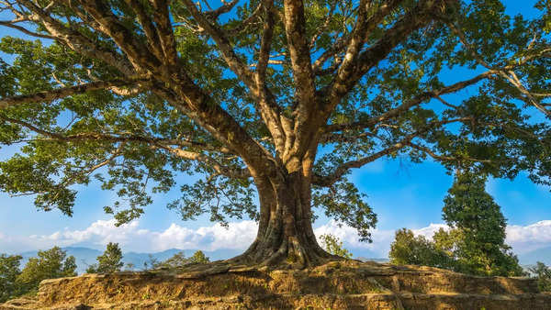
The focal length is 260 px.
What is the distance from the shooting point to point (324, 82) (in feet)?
33.4

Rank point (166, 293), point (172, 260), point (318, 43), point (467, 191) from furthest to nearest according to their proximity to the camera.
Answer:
1. point (172, 260)
2. point (467, 191)
3. point (318, 43)
4. point (166, 293)

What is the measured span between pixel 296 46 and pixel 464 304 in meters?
6.62

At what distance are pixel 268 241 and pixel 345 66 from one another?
4.95m

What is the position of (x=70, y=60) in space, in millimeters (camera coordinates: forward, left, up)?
(8133, 6441, 2954)

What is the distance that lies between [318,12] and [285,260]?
7993 mm

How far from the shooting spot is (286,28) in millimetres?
5109

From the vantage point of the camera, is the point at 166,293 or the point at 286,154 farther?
the point at 286,154

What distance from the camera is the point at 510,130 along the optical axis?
294 inches

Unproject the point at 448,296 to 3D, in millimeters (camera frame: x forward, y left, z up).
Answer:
(5645, -3770, -3090)

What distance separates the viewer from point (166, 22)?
4.00 m

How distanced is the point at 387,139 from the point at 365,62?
199 inches

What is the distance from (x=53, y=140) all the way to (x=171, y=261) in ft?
129

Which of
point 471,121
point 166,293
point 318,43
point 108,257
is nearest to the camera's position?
point 166,293

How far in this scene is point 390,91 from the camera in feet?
31.6

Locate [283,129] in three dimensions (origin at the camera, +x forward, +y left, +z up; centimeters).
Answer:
(864, -26, 84)

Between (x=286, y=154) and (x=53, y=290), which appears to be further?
(x=286, y=154)

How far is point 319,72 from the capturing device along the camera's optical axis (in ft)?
28.6

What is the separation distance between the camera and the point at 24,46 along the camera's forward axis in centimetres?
789

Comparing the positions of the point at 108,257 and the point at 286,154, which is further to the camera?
the point at 108,257

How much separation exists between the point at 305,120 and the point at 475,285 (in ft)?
18.9

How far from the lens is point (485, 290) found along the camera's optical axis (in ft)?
20.3

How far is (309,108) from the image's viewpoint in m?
6.57
